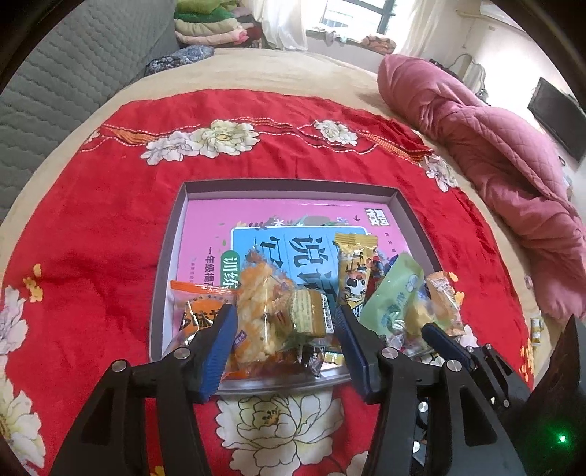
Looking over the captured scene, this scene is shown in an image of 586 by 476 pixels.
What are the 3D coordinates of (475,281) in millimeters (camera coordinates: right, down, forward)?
(303, 50, 271)

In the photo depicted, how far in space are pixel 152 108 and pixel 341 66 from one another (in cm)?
122.2

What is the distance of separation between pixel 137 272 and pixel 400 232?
0.328 meters

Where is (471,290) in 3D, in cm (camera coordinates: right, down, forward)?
(28.0, 6.1, 25.8)

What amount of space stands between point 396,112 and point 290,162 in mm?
602

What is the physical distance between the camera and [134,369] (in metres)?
0.064

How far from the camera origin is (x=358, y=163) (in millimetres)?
362

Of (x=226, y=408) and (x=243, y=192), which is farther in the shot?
(x=243, y=192)

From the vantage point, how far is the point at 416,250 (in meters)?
0.265

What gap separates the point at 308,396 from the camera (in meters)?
0.160

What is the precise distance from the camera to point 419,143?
1.389 feet

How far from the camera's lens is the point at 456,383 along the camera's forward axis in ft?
0.172

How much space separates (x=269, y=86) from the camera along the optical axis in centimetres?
55.4

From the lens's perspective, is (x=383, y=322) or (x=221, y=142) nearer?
(x=383, y=322)

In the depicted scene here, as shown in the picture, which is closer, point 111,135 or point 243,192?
point 243,192

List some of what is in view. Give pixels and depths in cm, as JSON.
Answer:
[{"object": "small olive-and-gold wrapped block", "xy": [310, 315], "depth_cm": 14.8}, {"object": "orange foil sachet", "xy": [200, 308], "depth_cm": 15.6}, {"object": "shallow grey-walled cardboard tray", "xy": [167, 264], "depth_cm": 19.3}]

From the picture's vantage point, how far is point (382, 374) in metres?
0.069

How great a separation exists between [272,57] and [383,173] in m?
1.096
